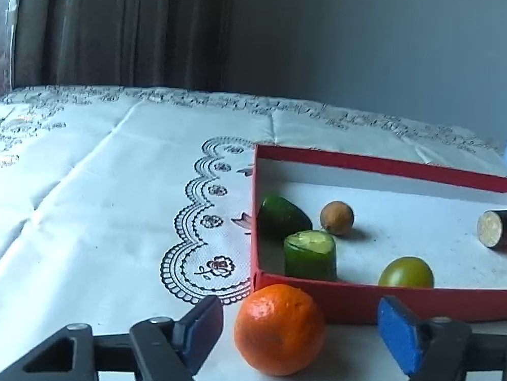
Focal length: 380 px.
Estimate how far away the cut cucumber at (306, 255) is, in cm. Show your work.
Actual size ≈ 3.0 cm
Opposite edges: (284, 255), (335, 255)
Apparent size = 335 - 284 = 51 px
Distance from the camera = focal length · actual size / apparent size = 380 · 3.0 / 51 = 22.4 cm
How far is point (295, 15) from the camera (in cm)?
114.6
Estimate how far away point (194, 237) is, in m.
0.262
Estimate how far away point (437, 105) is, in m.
1.171
